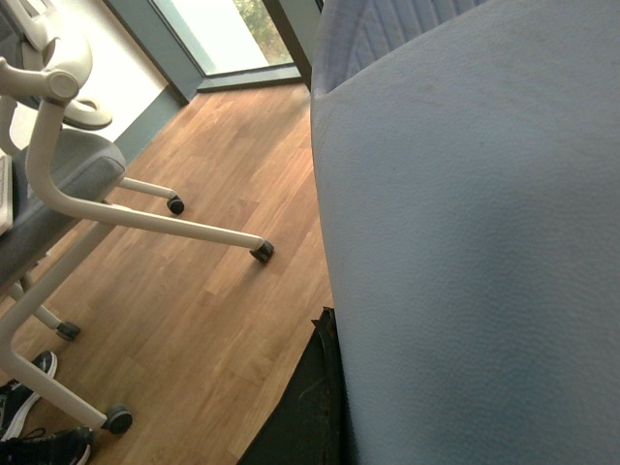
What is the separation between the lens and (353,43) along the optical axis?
0.261 feet

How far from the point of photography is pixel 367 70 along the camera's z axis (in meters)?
0.070

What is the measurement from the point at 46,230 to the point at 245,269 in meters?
0.458

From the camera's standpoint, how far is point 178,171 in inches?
57.01

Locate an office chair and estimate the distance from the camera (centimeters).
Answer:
(77, 193), 62.7 centimeters

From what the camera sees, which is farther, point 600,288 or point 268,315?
point 268,315

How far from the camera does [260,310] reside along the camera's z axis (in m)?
0.877

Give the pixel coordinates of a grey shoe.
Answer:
[17,405]

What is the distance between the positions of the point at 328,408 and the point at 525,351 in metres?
0.059

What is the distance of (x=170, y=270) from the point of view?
3.678 feet

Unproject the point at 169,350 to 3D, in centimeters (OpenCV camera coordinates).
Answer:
(-33.9, 27.4, 93.3)

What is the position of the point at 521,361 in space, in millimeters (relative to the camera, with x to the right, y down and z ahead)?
(52, 31, 94)

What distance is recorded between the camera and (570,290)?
9.9 cm

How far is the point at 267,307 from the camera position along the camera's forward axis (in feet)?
2.864

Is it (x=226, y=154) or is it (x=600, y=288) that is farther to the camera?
(x=226, y=154)

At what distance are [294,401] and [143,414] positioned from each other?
3.093 feet

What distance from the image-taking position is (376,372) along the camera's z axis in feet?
0.237

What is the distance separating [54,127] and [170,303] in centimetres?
58.3
